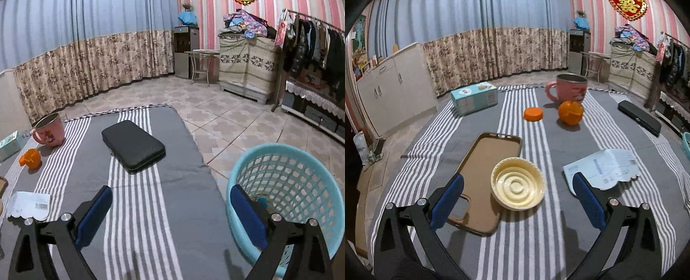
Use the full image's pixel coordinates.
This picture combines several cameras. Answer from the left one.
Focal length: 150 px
Taking depth into account, what's the distance between the cloth at (145, 226) and pixel (184, 231)? Roughly is fine. Answer: Roughly 5 cm
Is distance camera to the cloth at (145, 226) smaller than 30 cm? (yes/no) Answer: Yes
From where this photo was taken, how far away is pixel (175, 68)? Roughly is fine. Answer: Roughly 270 cm
Which object has the greater depth, the light blue trash basket at (290, 187) or pixel (203, 25)? Answer: Pixel (203, 25)
